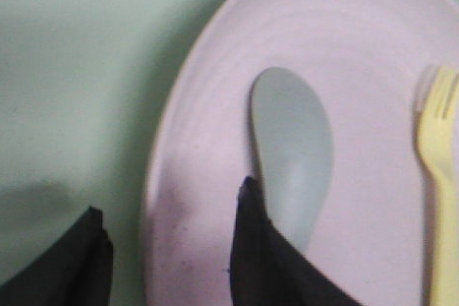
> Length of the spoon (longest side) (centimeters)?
6
